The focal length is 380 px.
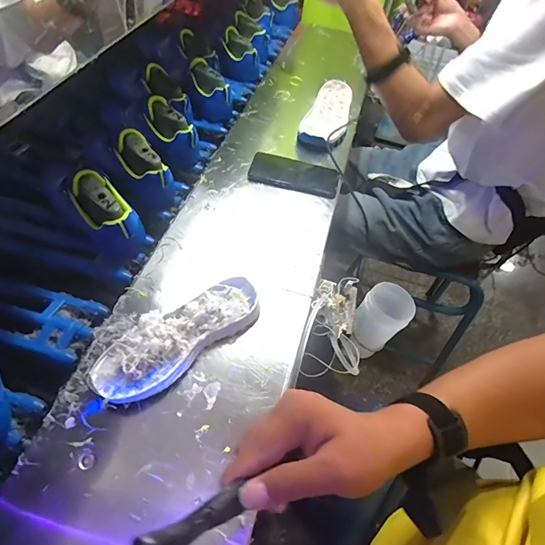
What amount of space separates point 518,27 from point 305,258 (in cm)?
44.6

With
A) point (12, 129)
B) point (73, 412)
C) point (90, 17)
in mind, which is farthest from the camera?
point (12, 129)

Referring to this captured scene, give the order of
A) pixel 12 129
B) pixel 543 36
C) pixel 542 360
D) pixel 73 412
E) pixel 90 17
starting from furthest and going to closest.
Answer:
pixel 12 129 → pixel 90 17 → pixel 543 36 → pixel 73 412 → pixel 542 360

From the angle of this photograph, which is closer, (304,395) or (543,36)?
(304,395)

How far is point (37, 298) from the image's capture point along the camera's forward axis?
20.88 inches

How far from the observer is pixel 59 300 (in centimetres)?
52.9

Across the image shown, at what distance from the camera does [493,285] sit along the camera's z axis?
1.515 metres

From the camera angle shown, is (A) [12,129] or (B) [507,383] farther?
(A) [12,129]

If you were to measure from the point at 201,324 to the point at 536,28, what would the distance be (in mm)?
571

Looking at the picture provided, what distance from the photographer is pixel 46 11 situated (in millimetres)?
680

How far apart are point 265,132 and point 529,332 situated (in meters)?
1.281

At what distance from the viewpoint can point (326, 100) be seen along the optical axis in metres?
0.821

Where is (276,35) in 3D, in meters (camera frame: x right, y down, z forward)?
(0.014, -0.720, 1.138)

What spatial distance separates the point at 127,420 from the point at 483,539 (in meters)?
0.345

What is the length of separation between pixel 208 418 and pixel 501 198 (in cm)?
68.1

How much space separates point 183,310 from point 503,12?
68.7cm

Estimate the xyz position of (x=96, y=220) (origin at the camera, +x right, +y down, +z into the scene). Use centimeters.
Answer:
(-25.2, -7.5, 53.9)

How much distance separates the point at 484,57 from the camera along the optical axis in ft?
1.774

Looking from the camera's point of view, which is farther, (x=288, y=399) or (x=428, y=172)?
(x=428, y=172)

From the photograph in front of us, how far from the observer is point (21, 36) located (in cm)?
71.9

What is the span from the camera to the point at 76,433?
0.397 m

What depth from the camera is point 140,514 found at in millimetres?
359

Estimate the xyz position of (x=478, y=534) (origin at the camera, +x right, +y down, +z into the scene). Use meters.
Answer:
(0.165, 0.210, 0.300)
